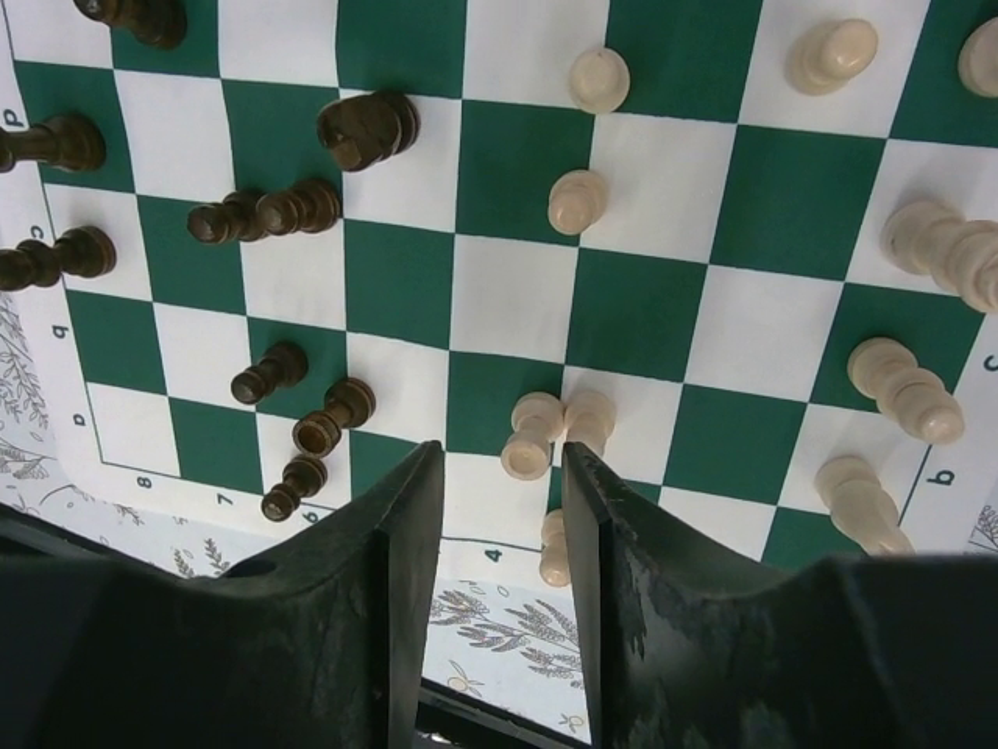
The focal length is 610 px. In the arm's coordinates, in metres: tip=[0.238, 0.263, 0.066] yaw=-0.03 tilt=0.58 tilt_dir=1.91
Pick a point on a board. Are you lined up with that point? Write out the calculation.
Board: at (714, 303)
Going straight down, the gripper lands at: (536, 389)
Error right in the picture ≈ 0.052 m
Error up in the picture ≈ 0.030 m
Picture right, in the arm's axes = (cos(yaw), sin(yaw)) = (cos(-0.03), sin(-0.03)) = (1.000, -0.030)
Picture up, in the arm's axes = (-sin(yaw), cos(yaw)) = (0.030, 1.000)
Move = error right × picture right + error up × picture up = 0.052 × (1.000, -0.030) + 0.030 × (0.030, 1.000) = (0.053, 0.028) m
New position = tip + move = (0.238, 0.263) + (0.053, 0.028) = (0.291, 0.291) m
Length of the move = √(0.053² + 0.028²) = 0.060 m
Lined up (within 0.02 m)? 0.060 ≥ 0.02, so no
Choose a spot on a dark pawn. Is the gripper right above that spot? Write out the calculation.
Dark pawn: at (283, 367)
Going straight down, the gripper lands at: (536, 389)
Error right in the picture ≈ -0.083 m
Error up in the picture ≈ 0.006 m
Picture right, in the arm's axes = (cos(yaw), sin(yaw)) = (cos(-0.03), sin(-0.03)) = (1.000, -0.030)
Picture up, in the arm's axes = (-sin(yaw), cos(yaw)) = (0.030, 1.000)
Move = error right × picture right + error up × picture up = -0.083 × (1.000, -0.030) + 0.006 × (0.030, 1.000) = (-0.083, 0.008) m
New position = tip + move = (0.238, 0.263) + (-0.083, 0.008) = (0.155, 0.271) m
Length of the move = √((-0.083)² + 0.008²) = 0.083 m
Lined up (within 0.02 m)? 0.083 ≥ 0.02, so no
